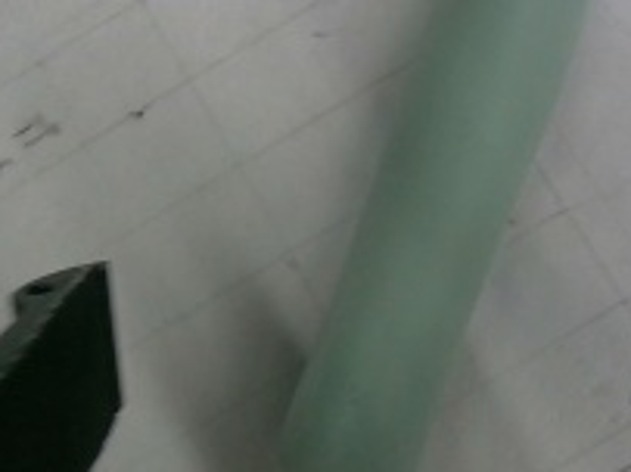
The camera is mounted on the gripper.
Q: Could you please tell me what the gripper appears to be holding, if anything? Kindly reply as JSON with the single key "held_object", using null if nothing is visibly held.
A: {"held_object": null}
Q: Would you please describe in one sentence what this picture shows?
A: A long, smooth, pale green tube-like object runs diagonally across the view above a light, tiled-looking surface, with a dark gripper part at the lower left.
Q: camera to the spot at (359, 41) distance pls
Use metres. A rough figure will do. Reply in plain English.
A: Looks like 0.13 m.
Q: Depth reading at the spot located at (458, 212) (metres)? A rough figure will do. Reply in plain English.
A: About 0.10 m.
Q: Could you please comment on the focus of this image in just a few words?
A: Soft and somewhat blurry.
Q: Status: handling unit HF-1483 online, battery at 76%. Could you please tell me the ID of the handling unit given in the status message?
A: The handling unit's ID is HF-1483.
